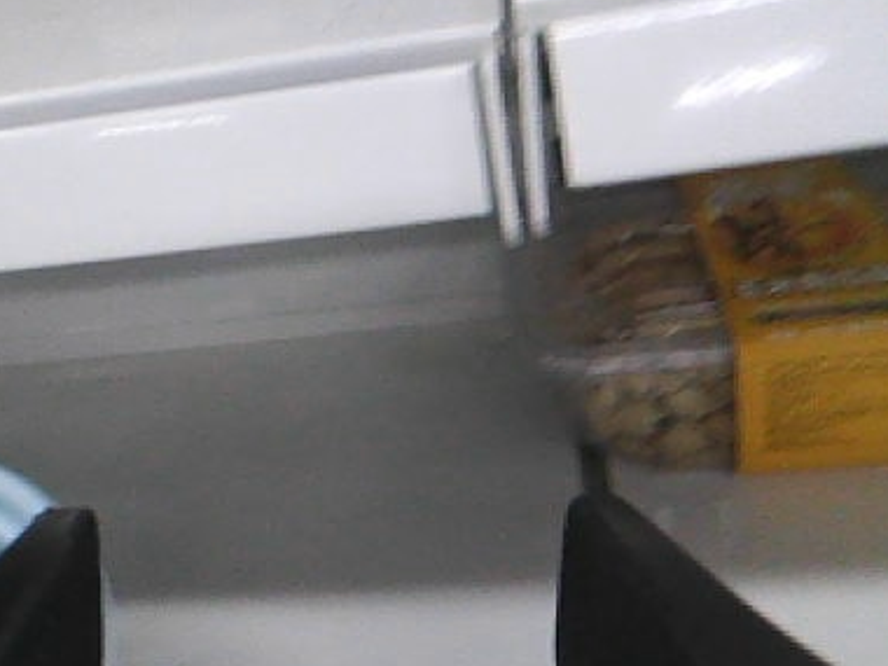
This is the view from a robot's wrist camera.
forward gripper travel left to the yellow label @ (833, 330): 305 millimetres.
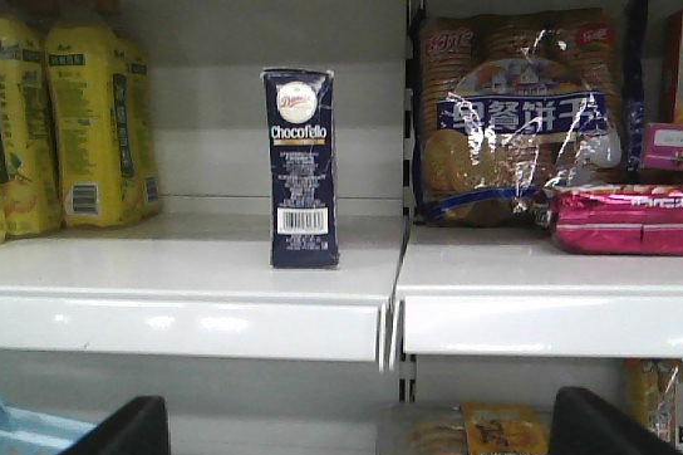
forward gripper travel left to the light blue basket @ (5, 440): 227 millimetres.
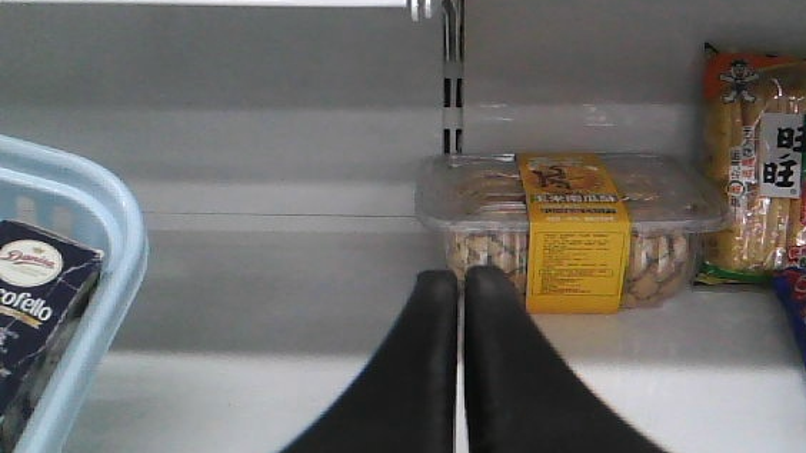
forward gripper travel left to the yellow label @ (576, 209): 369 millimetres.
